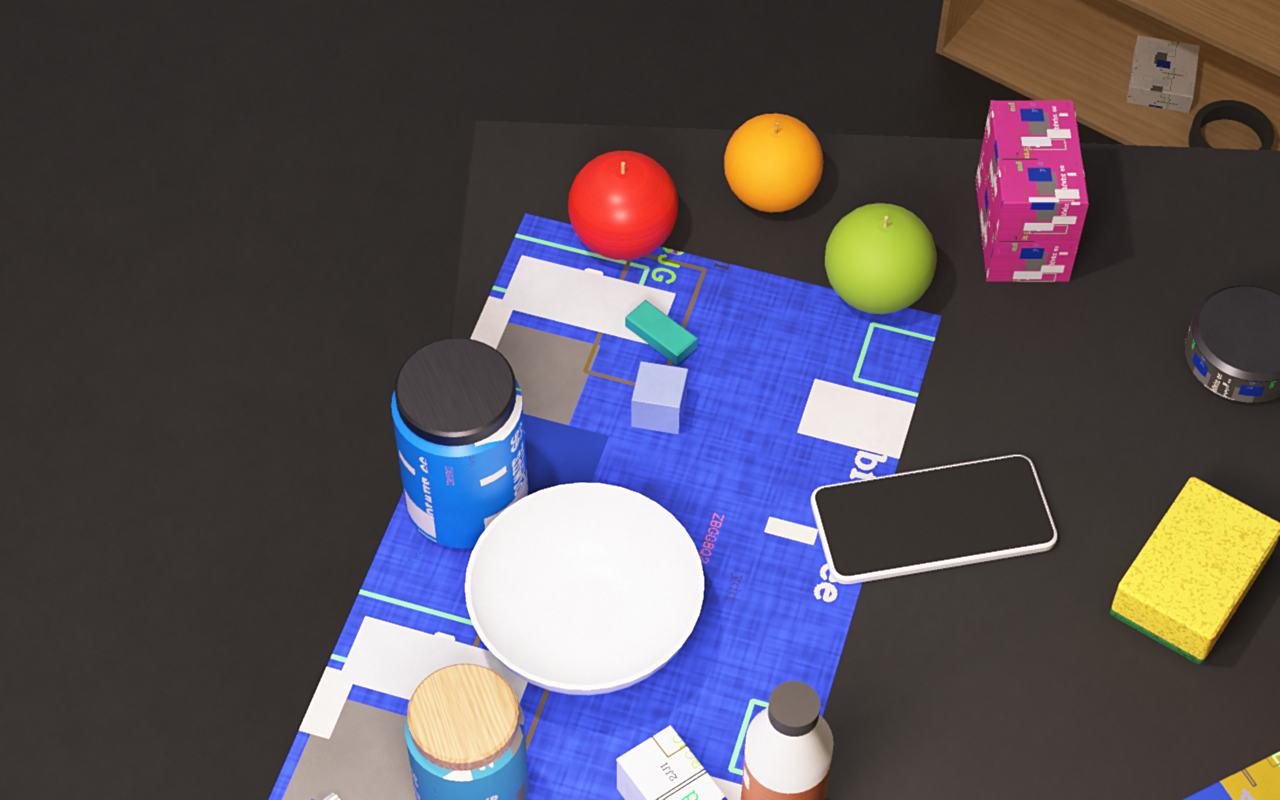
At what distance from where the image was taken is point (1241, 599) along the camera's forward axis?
61.64 inches

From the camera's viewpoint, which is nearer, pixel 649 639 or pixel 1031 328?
pixel 649 639

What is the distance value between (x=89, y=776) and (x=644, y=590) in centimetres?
92.2

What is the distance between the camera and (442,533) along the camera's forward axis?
158.5cm

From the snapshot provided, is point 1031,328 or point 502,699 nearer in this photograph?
point 502,699

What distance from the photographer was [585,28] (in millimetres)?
2854

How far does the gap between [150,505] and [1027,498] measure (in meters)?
1.151

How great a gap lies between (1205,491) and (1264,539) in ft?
0.167

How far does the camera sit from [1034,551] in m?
1.599

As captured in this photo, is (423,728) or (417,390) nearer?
(423,728)

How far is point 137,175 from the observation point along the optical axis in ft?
8.921

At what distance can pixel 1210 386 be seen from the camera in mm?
1673

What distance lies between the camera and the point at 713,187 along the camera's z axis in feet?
5.861

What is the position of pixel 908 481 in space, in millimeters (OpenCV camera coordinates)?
(186, 56, 1625)

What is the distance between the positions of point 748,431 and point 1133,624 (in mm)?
298

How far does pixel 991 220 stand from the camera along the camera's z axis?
1712 mm

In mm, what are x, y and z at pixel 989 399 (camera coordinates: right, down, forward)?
(249, 0, 1676)
